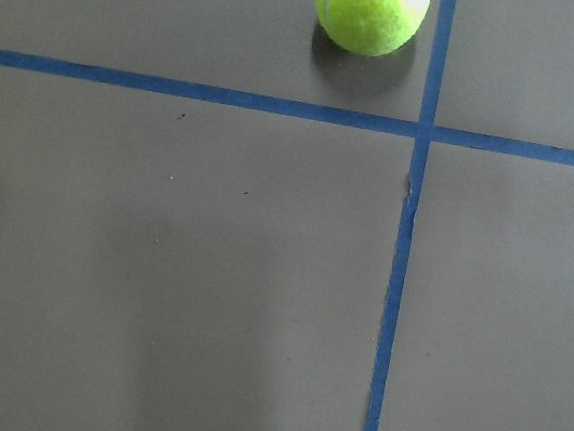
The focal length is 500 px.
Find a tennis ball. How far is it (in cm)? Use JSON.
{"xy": [372, 27], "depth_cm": 27.5}
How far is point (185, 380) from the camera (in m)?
0.34
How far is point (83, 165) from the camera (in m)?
0.33
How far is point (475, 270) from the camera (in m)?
0.34
